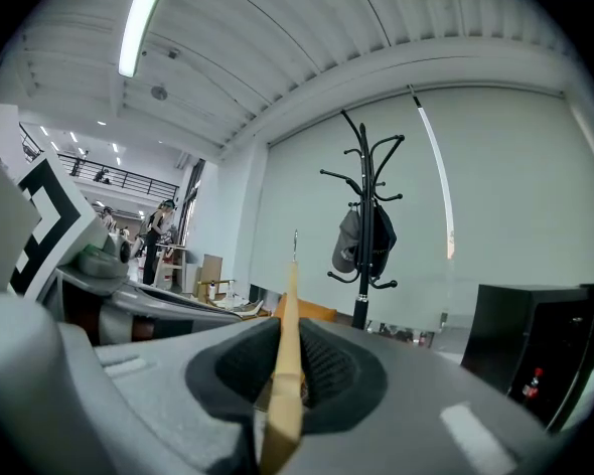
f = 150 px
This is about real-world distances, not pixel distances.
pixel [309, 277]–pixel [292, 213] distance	24 inches.
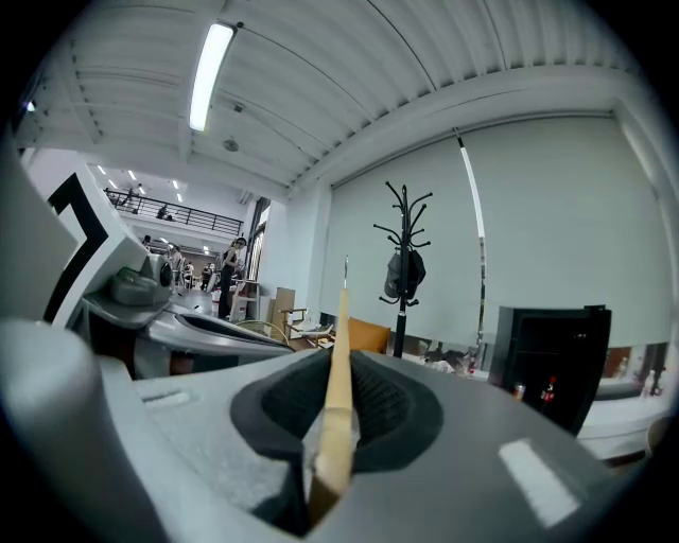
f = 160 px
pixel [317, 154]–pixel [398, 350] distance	101 inches.
